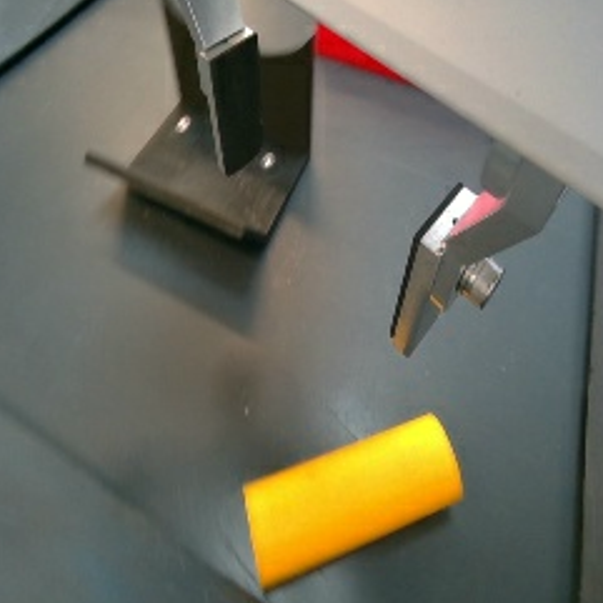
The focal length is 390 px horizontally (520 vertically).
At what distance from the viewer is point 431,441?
188 mm

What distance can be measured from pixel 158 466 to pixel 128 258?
11.3cm

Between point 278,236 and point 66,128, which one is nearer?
point 278,236

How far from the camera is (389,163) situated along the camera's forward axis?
1.015 ft

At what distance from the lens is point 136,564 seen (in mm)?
161

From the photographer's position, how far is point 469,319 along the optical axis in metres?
0.247

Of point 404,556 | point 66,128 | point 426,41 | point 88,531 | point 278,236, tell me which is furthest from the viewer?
point 66,128

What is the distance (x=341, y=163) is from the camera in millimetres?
308

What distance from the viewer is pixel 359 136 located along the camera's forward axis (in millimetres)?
323

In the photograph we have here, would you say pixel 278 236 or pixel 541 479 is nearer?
pixel 541 479

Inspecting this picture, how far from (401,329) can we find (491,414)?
124 mm

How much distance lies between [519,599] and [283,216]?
0.214 m

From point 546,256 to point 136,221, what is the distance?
0.949ft

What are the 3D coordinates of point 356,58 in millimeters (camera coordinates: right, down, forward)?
(51, -169, 362)

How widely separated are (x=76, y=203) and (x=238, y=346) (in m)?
0.157

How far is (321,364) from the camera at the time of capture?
0.760ft

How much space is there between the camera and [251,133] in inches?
6.93

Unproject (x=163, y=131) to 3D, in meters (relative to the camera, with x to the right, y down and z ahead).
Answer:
(-0.110, -0.102, 0.311)

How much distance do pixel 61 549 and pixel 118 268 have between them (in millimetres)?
141

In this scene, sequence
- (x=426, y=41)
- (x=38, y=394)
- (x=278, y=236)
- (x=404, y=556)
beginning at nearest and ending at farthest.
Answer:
(x=426, y=41)
(x=404, y=556)
(x=38, y=394)
(x=278, y=236)

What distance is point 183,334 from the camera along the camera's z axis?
0.783ft

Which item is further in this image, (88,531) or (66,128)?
(66,128)

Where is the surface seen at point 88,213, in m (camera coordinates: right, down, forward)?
(-0.155, -0.048, 0.281)
